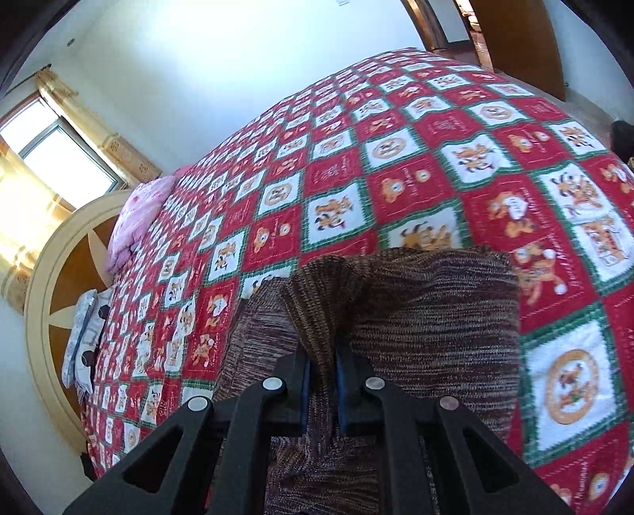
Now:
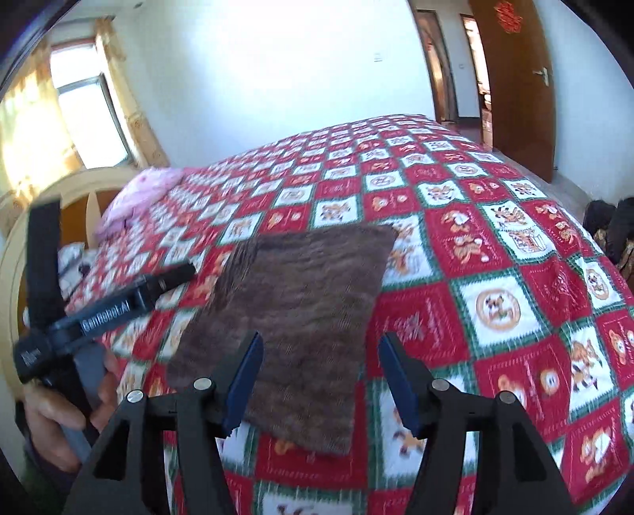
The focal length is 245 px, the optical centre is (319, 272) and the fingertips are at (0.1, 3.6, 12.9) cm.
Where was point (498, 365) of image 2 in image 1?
[554, 472]
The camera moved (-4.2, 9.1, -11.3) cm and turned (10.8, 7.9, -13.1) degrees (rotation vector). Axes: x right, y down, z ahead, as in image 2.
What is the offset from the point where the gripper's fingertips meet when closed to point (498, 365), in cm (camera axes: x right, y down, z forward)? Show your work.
Match in image 1: (554, 472)
Lens distortion: too large to triangulate
Depth ≈ 15.6 cm
Right of the camera ≈ 15.3 cm
Down from the camera ≈ 7.9 cm
From the fingertips = (right, down, depth) - fingertips = (15.3, 7.9, 15.6) - (0.1, 3.6, 12.9) = (15.2, 4.3, 2.7) cm
Would the fingertips close on that exact spot? no
